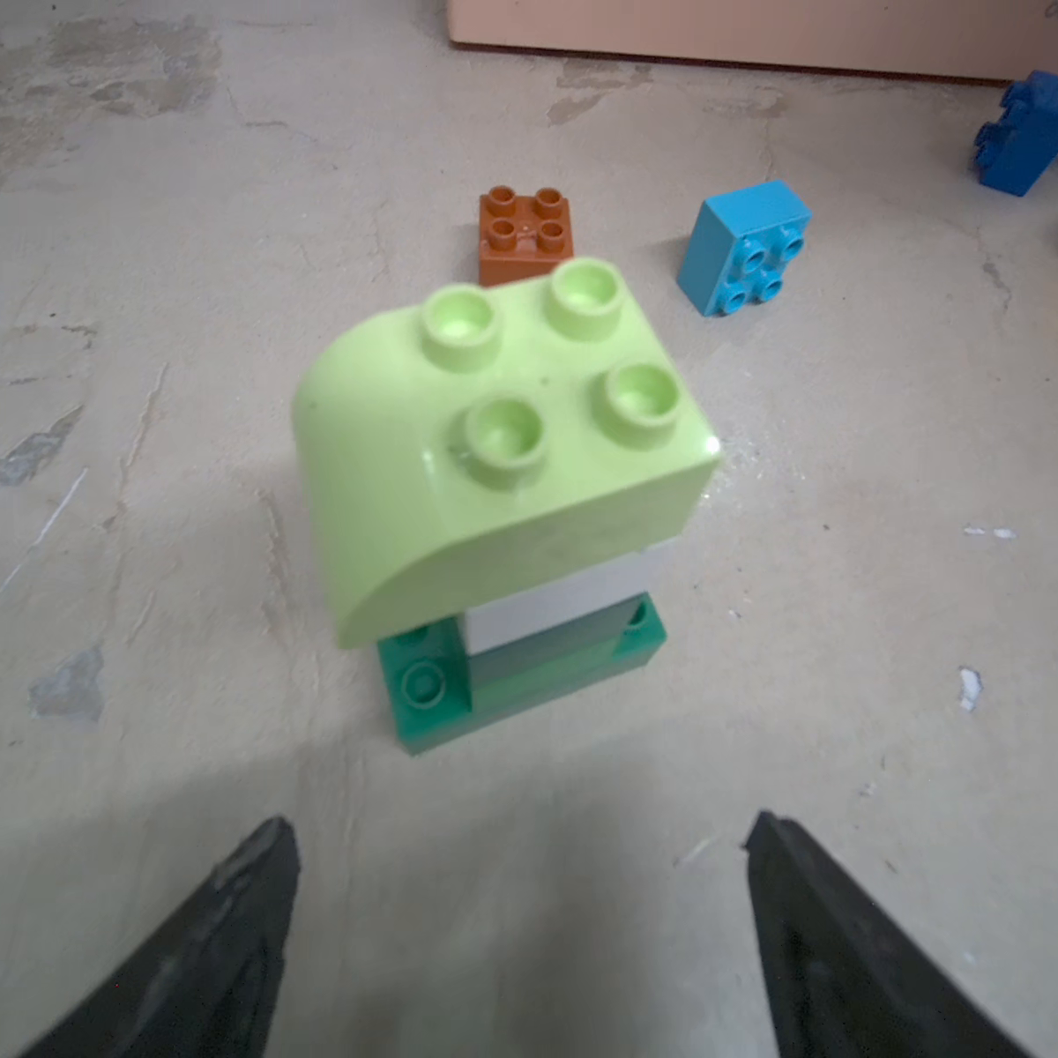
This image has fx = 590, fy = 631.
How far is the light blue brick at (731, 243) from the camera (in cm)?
19.3
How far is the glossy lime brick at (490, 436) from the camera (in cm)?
7.1
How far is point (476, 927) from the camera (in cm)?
11.5
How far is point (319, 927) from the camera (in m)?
0.114
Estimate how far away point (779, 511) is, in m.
0.167
